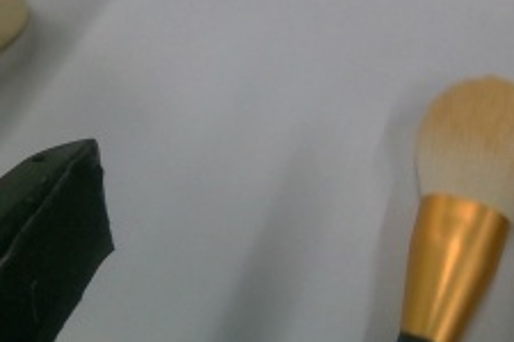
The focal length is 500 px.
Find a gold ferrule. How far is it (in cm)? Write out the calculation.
Location: (460, 233)
Opposite edges: (430, 340), (468, 201)
Span in the image = √((468 − 430)² + (340 − 201)²) = 144 px
Actual span ≈ 4.4 cm
Depth = focal length × actual span / span in the image = 500 × 4.4 / 144 = 15.3 cm
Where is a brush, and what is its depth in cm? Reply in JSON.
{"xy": [487, 133], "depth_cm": 16.1}
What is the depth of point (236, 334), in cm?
16.2
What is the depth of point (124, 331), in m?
0.162
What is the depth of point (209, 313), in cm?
16.5
